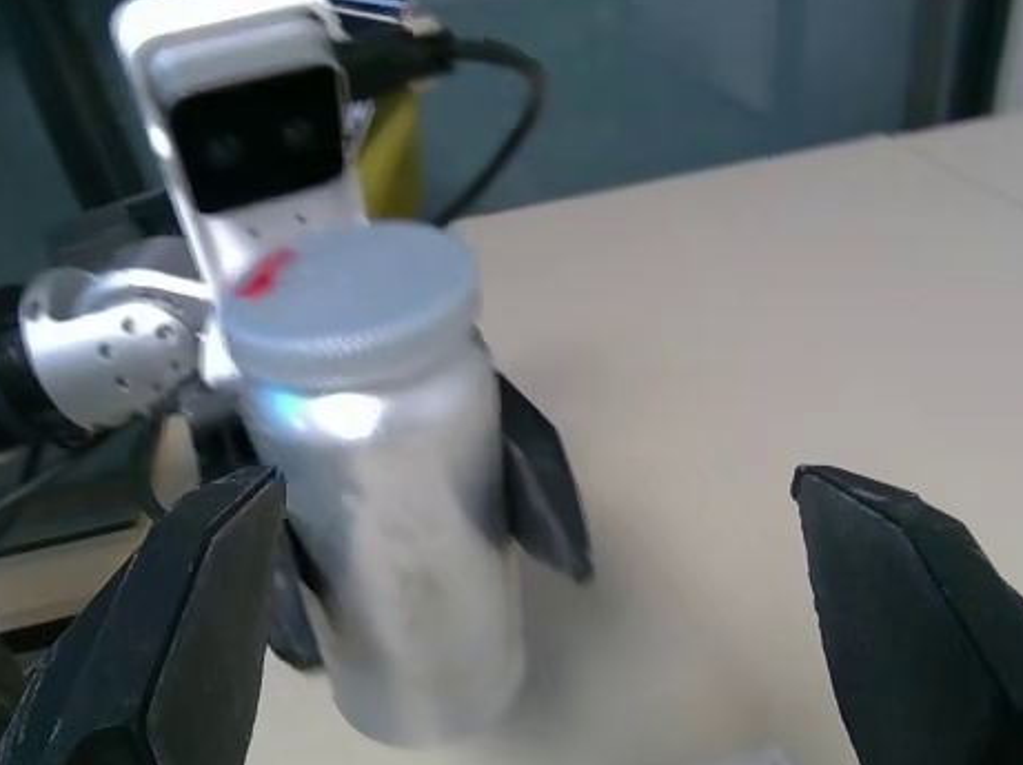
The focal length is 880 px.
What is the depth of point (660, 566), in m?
0.354
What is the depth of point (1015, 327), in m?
0.454
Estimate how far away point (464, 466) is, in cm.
17.6
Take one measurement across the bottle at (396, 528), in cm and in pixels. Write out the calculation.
Physical size: about 12.2 cm
Endpoints: (337, 232), (439, 741)
Apparent size = sqrt((439 - 337)^2 + (741 - 232)^2) = 519 px
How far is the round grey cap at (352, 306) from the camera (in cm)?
16.7
